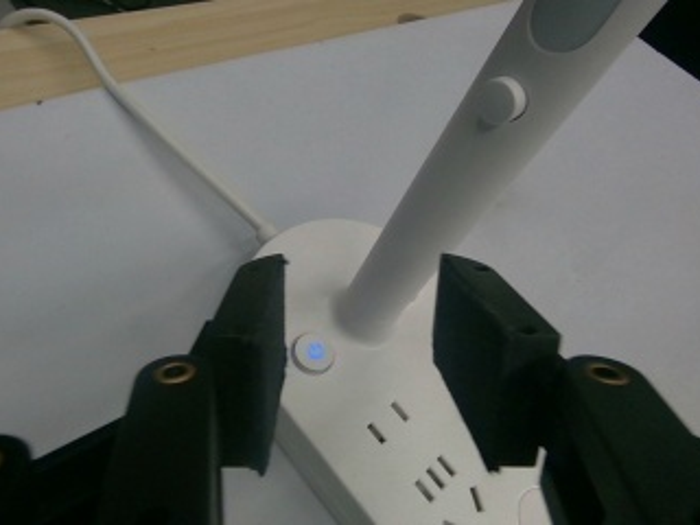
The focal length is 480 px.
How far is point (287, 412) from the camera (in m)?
0.164
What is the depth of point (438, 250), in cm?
13.9
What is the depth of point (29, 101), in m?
0.268
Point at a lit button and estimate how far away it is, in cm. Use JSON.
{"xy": [316, 353], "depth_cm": 17.4}
